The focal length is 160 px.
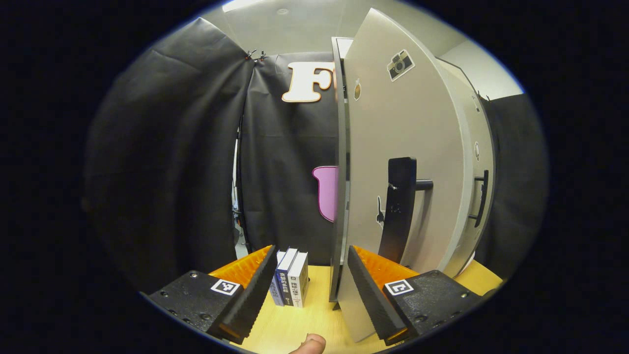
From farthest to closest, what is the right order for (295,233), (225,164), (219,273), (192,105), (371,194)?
(295,233)
(225,164)
(192,105)
(371,194)
(219,273)

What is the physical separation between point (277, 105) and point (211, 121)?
0.31m

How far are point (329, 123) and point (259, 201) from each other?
1.583ft

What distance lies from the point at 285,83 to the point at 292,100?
132mm

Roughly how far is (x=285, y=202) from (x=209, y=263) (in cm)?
47.4

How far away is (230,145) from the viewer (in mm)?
574

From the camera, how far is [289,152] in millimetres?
646

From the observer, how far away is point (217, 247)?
1.666ft

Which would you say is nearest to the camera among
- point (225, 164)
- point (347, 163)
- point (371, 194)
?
point (371, 194)

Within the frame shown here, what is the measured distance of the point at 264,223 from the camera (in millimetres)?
661

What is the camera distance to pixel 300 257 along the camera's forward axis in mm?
496

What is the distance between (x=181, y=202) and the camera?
0.39 meters

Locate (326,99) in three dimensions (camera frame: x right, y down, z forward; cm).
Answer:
(5.3, -40.0, 60.2)

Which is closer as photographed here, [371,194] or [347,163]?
[371,194]

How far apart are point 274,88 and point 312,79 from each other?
0.611 feet

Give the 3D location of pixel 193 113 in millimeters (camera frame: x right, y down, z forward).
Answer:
(-427, -267, 389)

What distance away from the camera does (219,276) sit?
0.235 feet

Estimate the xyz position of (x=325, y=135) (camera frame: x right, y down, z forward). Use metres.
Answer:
(0.048, -0.204, 0.620)

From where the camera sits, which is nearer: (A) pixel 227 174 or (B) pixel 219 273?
(B) pixel 219 273

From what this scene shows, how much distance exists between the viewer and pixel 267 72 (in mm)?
620

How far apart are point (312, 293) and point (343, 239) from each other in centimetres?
43.8

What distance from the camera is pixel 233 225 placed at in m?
0.59

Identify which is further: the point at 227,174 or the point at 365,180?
the point at 227,174
